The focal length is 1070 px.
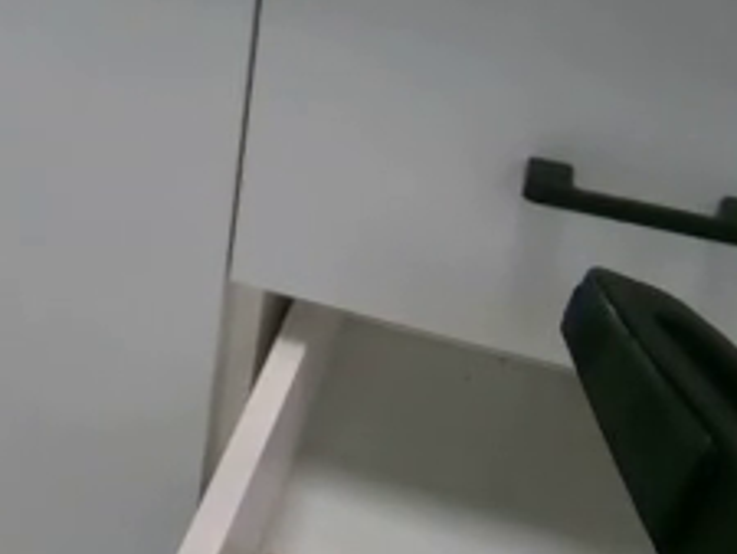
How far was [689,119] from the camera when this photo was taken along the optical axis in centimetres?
52.7

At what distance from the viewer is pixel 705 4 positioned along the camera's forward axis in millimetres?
500

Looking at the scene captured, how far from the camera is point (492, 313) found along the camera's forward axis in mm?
594

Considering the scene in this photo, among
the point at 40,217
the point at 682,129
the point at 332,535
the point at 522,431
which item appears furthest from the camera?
the point at 522,431

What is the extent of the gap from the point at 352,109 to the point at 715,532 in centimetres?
45.1

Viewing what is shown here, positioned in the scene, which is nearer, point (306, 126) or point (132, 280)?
point (306, 126)

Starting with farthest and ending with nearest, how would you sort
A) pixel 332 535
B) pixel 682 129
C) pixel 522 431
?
pixel 522 431 > pixel 332 535 > pixel 682 129

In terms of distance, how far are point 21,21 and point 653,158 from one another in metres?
0.314

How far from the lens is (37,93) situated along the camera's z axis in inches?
22.51

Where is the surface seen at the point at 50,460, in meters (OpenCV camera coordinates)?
(-0.220, 0.128, 0.720)

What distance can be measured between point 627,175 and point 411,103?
103 millimetres

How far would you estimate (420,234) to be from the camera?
578mm

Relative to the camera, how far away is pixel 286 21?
53.0cm

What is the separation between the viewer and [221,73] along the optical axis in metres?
0.548

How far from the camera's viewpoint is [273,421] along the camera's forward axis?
1.925 ft

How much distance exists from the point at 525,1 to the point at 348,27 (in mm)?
77

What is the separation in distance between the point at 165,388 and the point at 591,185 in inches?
10.85

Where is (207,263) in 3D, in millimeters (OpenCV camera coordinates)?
(-92, -7, 610)

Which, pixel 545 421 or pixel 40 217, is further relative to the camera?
pixel 545 421

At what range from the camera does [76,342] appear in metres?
0.659

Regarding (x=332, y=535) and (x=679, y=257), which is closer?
(x=679, y=257)

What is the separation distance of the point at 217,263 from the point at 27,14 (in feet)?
0.556

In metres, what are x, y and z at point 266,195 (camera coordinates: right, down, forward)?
(-0.056, -0.043, 0.582)
